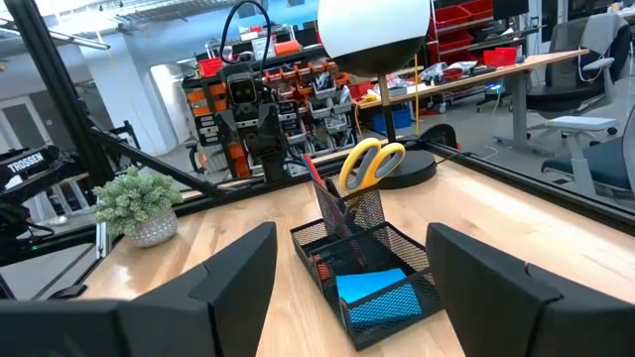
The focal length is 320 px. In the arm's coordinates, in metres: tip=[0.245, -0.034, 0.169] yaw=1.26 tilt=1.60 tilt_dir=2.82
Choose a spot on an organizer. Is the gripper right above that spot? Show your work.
Organizer: at (367, 266)
Going straight down, the gripper lands: below the image
Error right in the image ≈ 0.007 m
Error up in the image ≈ 0.242 m
Image right, in the arm's axes = (cos(yaw), sin(yaw)) = (cos(1.26), sin(1.26)) = (0.306, 0.952)
Image up, in the arm's axes = (-sin(yaw), cos(yaw)) = (-0.952, 0.306)
Move = error right × image right + error up × image up = 0.007 × (0.306, 0.952) + 0.242 × (-0.952, 0.306) = (-0.228, 0.081) m
Goal = tip + move = (0.245, -0.034) + (-0.228, 0.081) = (0.017, 0.047) m
Length of the move = √((-0.228)² + 0.081²) = 0.242 m
Lined up (within 0.02 m)? 0.242 ≥ 0.02, so no
